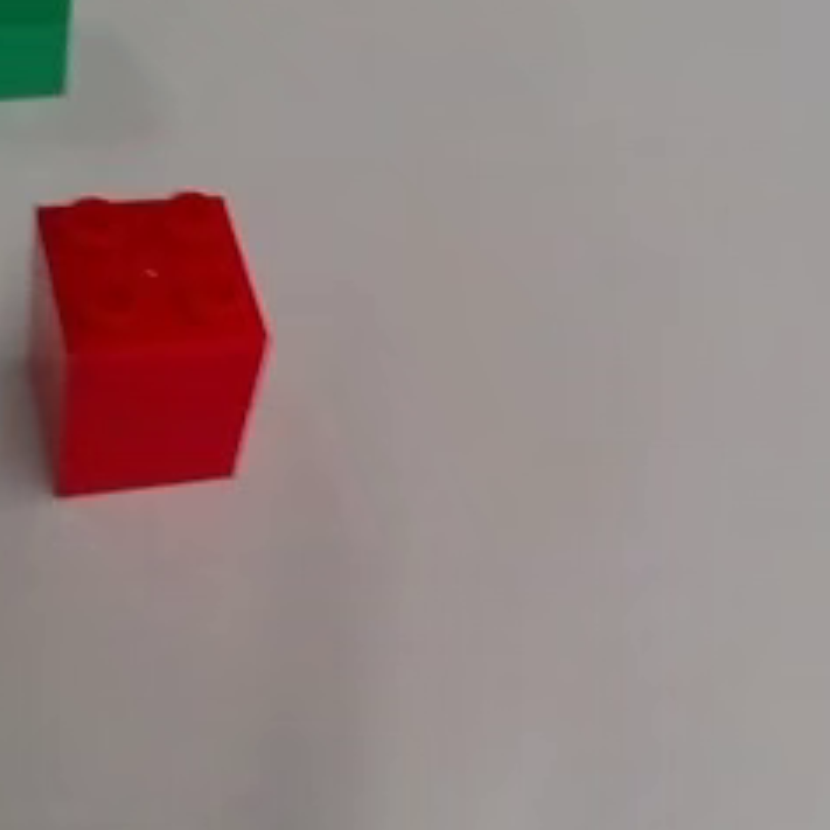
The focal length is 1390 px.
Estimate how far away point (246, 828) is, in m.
0.202
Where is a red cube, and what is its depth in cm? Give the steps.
Pixel: (148, 337)
Edges: (132, 206), (164, 480)
Size in pixels = sqrt((164 - 132)^2 + (480 - 206)^2) = 276 px
Actual size ≈ 4.4 cm
Depth = focal length * actual size / size in pixels = 1390 * 4.4 / 276 = 22.2 cm
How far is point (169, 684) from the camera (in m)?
0.213
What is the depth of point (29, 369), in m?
0.241
